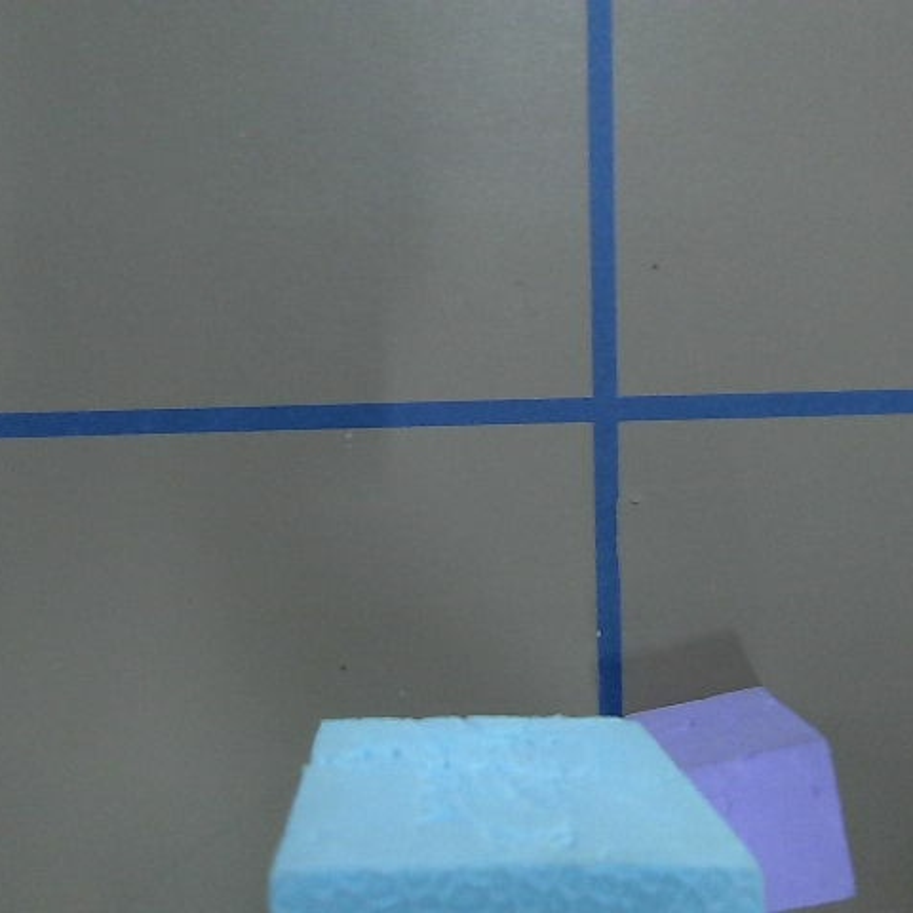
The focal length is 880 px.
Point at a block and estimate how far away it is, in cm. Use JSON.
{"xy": [447, 813], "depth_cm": 11.2}
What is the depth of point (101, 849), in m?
0.363
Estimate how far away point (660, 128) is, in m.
0.344
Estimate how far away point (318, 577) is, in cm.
35.5
